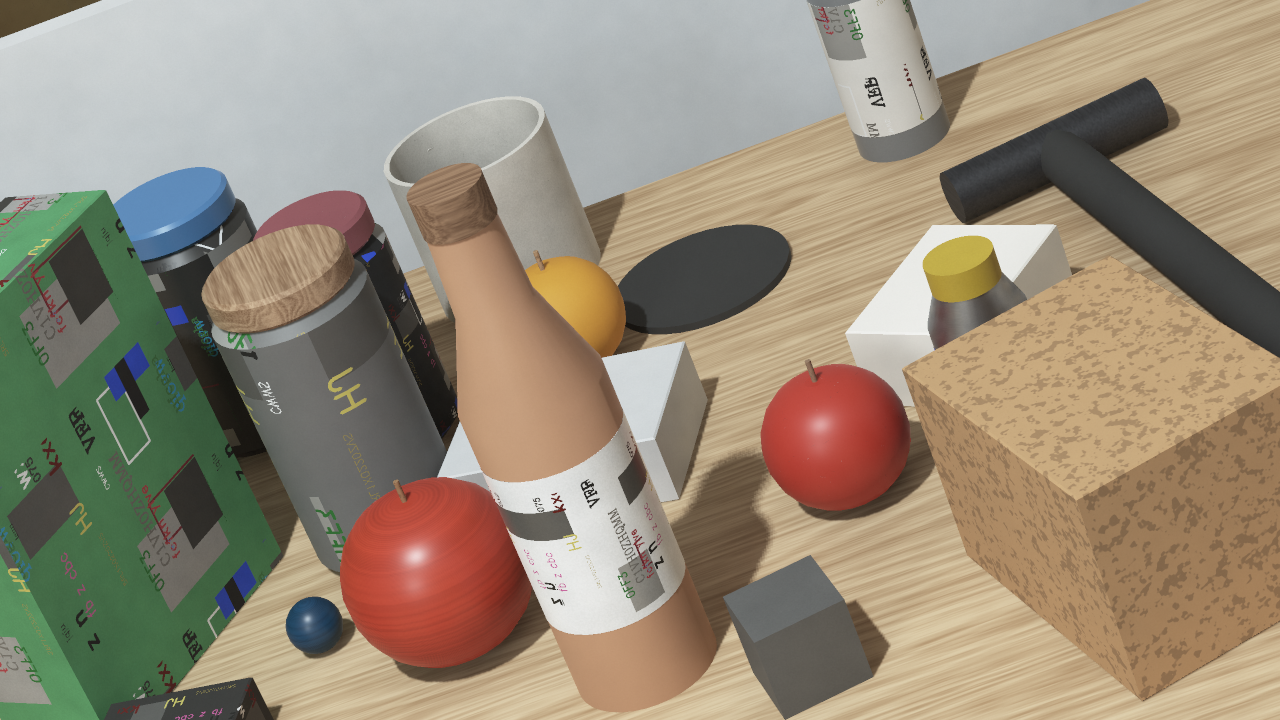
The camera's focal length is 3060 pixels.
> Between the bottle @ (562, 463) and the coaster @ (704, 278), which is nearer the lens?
The bottle.
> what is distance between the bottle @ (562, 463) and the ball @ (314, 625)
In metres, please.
0.21 meters.
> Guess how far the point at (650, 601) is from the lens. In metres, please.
1.20 meters.
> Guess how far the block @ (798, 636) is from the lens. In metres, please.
1.17 meters.
